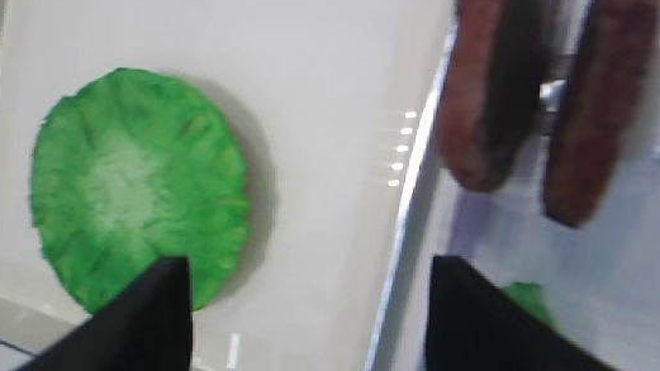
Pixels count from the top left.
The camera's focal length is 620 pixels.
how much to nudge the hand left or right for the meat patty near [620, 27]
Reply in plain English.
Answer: The lateral shift required before the jaws line up with the meat patty near [620, 27] is 3.2 inches to the right.
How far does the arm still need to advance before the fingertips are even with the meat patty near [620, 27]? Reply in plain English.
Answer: Moving straight along its axis, the tool tip reaches the level of the meat patty near [620, 27] after 2.4 inches.
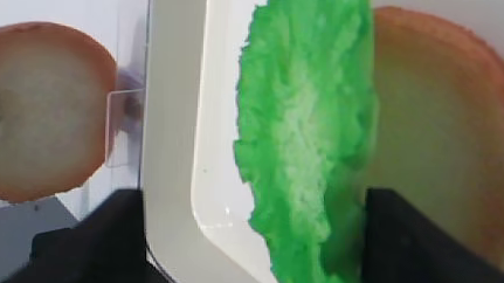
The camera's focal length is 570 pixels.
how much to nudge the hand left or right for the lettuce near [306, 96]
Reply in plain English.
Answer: The lateral shift required before the jaws line up with the lettuce near [306, 96] is 0.5 inches to the right.
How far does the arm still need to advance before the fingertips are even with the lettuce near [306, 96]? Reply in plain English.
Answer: Moving straight along its axis, the tool tip reaches the level of the lettuce near [306, 96] after 0.6 inches.
